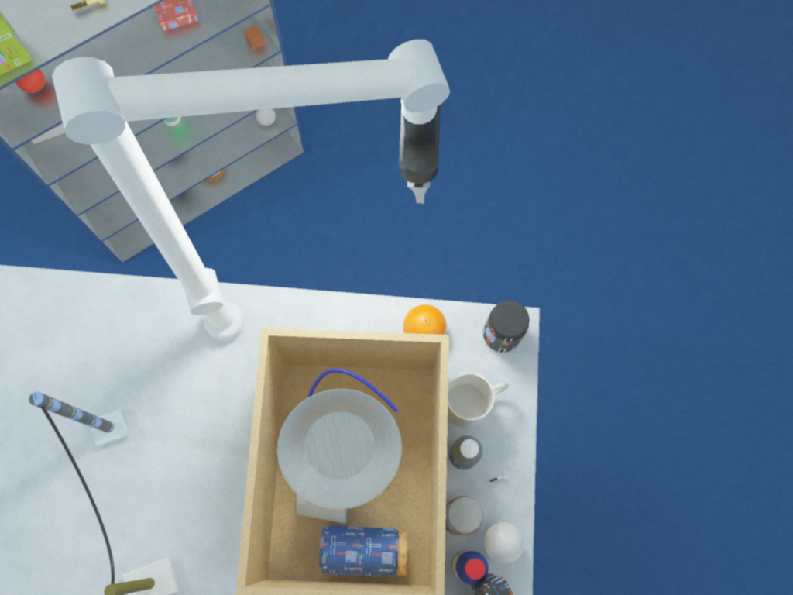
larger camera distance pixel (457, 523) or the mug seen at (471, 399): the mug seen at (471, 399)
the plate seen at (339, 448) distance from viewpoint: 1.2 m
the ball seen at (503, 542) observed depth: 1.3 m
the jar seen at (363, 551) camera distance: 1.3 m
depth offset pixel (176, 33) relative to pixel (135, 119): 1.0 m
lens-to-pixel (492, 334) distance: 1.4 m
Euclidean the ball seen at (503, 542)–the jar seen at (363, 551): 0.2 m
